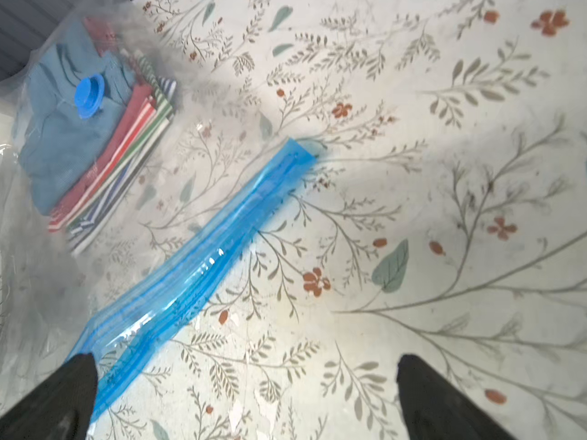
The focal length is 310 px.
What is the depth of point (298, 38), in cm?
28.6
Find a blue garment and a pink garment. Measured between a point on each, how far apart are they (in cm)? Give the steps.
Blue garment: at (66, 141), depth ~ 36.2 cm
Pink garment: at (141, 92), depth ~ 33.1 cm
Gap across the image ~ 11.0 cm
Depth gap = 36.2 - 33.1 = 3.1 cm
Straight-line distance = sqrt(gap across the image**2 + depth gap**2) = sqrt(11.0**2 + 3.1**2) = 11.4 cm
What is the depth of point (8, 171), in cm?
55.9
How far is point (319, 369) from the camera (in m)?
0.195
